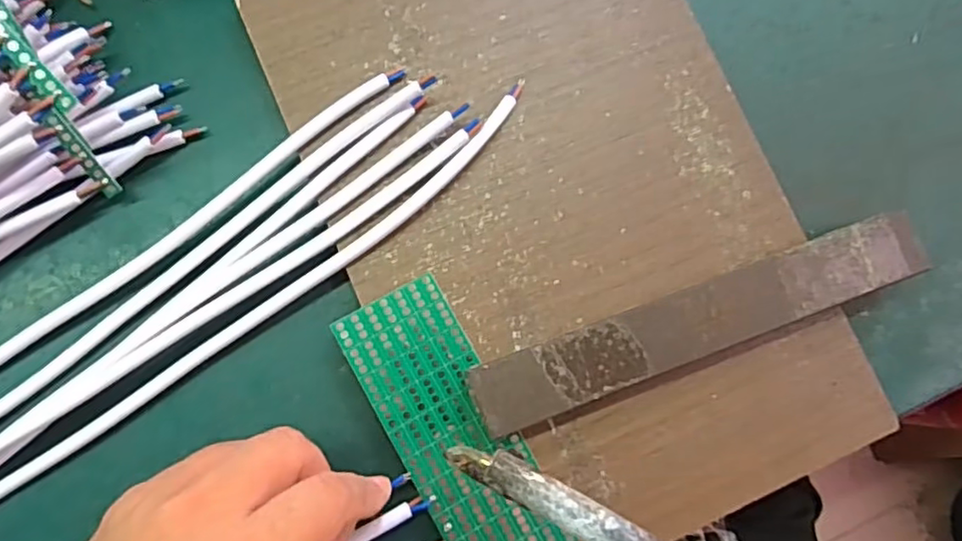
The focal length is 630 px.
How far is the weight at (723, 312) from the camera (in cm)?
27.4
